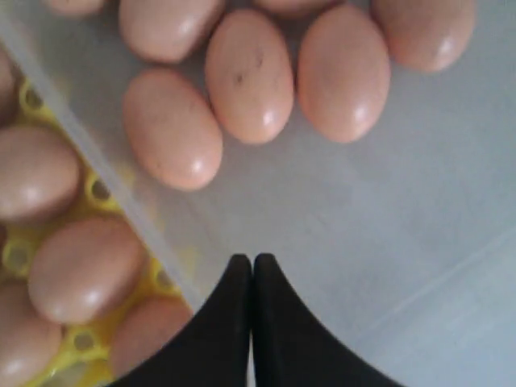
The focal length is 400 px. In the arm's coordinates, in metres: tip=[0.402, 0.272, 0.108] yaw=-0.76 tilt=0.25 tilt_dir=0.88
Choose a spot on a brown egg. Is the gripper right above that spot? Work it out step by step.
Brown egg: at (429, 32)
Going straight down, the gripper lands at: (255, 214)
Error right in the image ≈ 0.073 m
Error up in the image ≈ 0.089 m
Image right, in the arm's axes = (cos(yaw), sin(yaw)) = (cos(-0.76), sin(-0.76)) = (0.725, -0.689)
Image up, in the arm's axes = (-sin(yaw), cos(yaw)) = (0.689, 0.725)
Move = error right · image right + error up · image up = 0.073 · (0.725, -0.689) + 0.089 · (0.689, 0.725) = (0.114, 0.014) m
Goal = tip + move = (0.402, 0.272) + (0.114, 0.014) = (0.516, 0.286) m
Length of the move = √(0.114² + 0.014²) = 0.115 m
Lined up (within 0.02 m)? 0.115 ≥ 0.02, so no
